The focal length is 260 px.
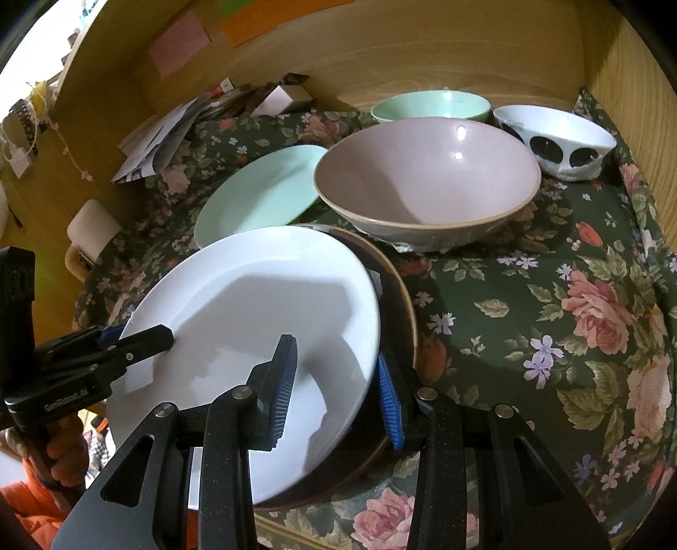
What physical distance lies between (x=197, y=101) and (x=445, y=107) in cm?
34.3

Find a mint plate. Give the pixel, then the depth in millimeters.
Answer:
[258,191], 307 millimeters

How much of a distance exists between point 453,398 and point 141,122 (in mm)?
658

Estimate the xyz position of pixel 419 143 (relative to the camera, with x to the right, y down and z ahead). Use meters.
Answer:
(0.079, -0.122, 0.201)

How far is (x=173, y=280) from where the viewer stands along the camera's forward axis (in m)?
0.189

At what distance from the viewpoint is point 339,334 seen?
125 millimetres

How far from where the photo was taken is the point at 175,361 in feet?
0.508

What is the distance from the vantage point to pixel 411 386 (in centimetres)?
8.2

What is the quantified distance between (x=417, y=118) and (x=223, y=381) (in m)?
0.258

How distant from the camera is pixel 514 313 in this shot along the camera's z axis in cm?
11.9

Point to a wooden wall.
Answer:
[423,47]

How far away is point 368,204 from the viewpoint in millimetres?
187

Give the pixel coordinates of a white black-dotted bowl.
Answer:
(554,140)

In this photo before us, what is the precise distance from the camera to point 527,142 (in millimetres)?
157

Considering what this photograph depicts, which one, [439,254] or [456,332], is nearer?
[456,332]

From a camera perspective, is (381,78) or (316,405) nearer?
(316,405)

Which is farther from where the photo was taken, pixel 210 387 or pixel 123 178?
pixel 123 178

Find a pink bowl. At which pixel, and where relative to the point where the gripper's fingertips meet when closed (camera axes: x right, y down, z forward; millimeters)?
[427, 174], offset (83, -130, 75)

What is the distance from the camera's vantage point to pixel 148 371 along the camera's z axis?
14.8cm

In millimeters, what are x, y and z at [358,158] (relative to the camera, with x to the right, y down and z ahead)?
(23, -103, 204)

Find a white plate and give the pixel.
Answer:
(254,322)

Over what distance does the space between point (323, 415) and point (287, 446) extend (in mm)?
23

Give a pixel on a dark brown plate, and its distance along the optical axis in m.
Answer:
[398,305], 0.132 m
